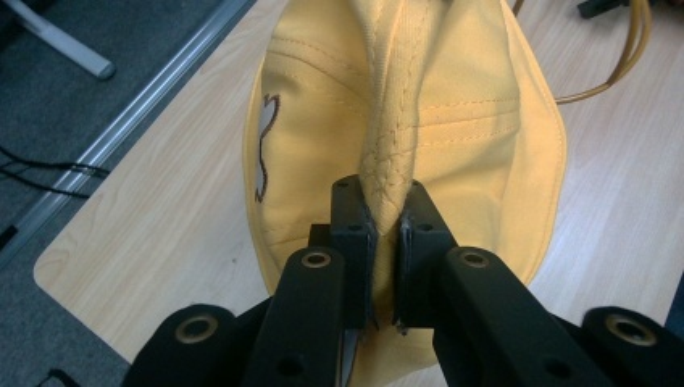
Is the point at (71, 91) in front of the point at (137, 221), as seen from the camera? No
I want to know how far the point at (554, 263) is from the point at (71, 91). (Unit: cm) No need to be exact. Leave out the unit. 156
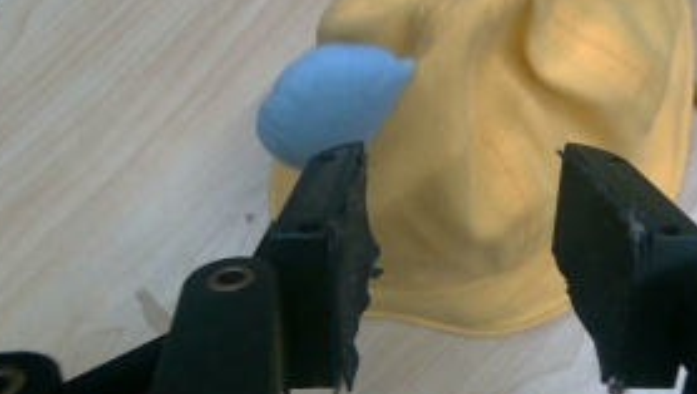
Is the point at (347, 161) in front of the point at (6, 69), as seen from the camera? Yes
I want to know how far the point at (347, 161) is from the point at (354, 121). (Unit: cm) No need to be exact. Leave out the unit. 5
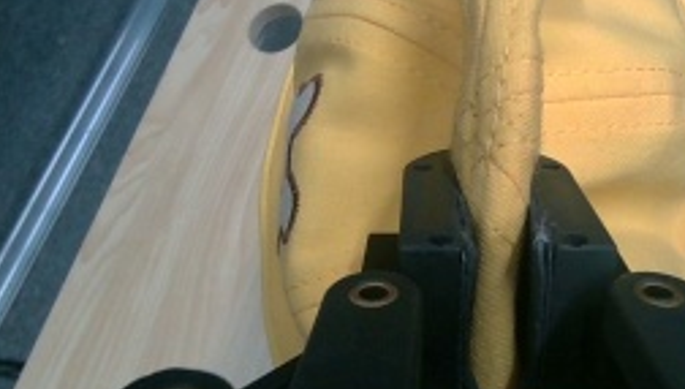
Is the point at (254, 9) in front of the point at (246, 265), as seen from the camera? No
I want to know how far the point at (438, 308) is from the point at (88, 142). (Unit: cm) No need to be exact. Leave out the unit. 137
